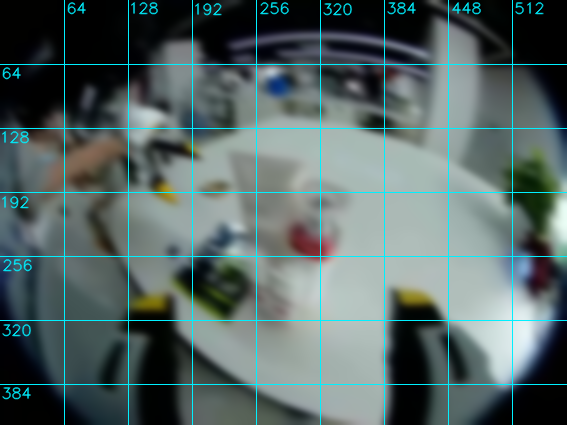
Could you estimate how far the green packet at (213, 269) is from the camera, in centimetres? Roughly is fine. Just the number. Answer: 26
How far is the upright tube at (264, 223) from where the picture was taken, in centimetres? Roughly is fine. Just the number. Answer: 16
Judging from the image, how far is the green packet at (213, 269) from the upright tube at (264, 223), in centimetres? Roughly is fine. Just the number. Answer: 16
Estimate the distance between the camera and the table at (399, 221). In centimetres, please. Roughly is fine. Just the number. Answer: 35
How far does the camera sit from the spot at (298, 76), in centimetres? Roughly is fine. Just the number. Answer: 443
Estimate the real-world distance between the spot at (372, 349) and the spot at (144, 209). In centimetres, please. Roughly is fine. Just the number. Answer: 54
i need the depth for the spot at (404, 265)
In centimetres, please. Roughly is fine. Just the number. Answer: 26
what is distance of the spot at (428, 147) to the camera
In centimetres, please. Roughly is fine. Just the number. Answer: 185
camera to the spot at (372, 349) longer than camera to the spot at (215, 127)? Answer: No.
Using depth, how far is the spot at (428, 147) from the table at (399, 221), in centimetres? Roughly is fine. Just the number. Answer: 248
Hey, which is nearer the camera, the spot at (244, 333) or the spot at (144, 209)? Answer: spot at (244, 333)
